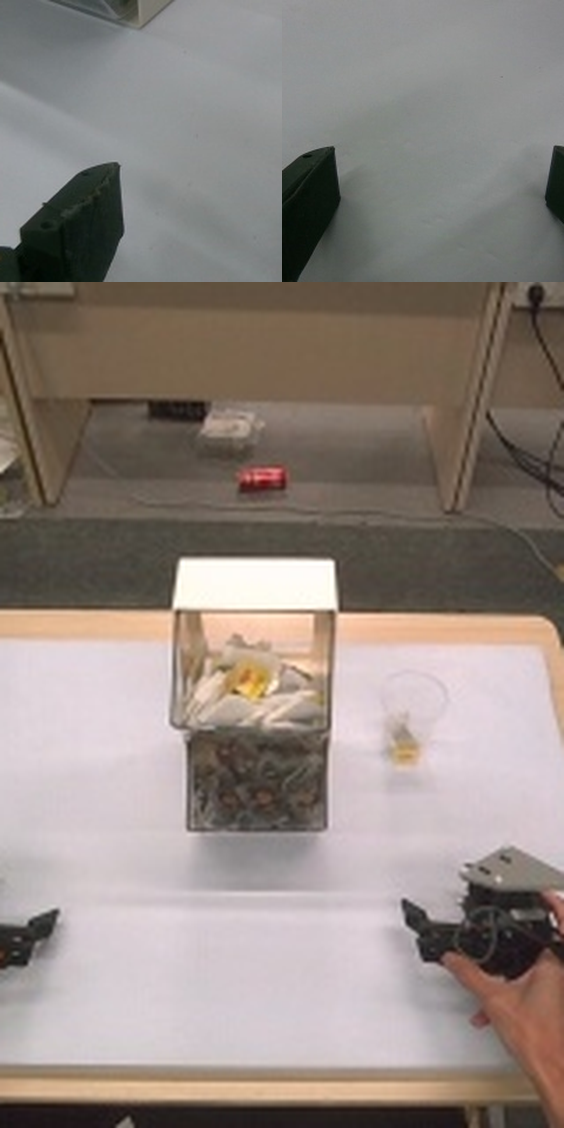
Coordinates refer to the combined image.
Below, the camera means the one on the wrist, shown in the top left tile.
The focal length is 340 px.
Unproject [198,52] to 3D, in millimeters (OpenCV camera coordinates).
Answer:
(31, -47, 180)

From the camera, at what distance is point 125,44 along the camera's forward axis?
0.631ft

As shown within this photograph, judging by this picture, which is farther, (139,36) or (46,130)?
(139,36)

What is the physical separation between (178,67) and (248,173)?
7.0 centimetres

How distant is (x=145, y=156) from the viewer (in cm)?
14.7

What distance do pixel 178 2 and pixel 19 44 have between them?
0.094m

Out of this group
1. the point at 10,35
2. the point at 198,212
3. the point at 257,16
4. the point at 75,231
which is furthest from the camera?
the point at 10,35

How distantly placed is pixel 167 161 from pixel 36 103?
73 millimetres

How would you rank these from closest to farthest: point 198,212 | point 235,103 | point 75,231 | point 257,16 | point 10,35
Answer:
point 75,231, point 198,212, point 235,103, point 257,16, point 10,35

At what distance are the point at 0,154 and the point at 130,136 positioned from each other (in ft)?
0.184

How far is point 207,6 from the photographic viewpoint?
202 mm

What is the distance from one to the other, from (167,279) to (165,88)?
0.299ft

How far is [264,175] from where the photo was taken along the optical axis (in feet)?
0.431

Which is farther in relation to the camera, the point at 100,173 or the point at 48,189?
the point at 48,189

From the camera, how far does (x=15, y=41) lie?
20.8 cm

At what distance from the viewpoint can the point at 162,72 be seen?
175 mm

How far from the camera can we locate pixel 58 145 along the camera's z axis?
158mm

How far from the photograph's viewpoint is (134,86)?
172 millimetres

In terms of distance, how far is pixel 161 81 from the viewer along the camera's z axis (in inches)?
6.74

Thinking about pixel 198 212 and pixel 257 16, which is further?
pixel 257 16

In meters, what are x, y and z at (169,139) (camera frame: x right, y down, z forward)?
(0.013, -0.001, 0.150)

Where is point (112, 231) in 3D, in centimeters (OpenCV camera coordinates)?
(-0.7, 2.3, 8.9)

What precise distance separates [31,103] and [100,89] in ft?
0.108
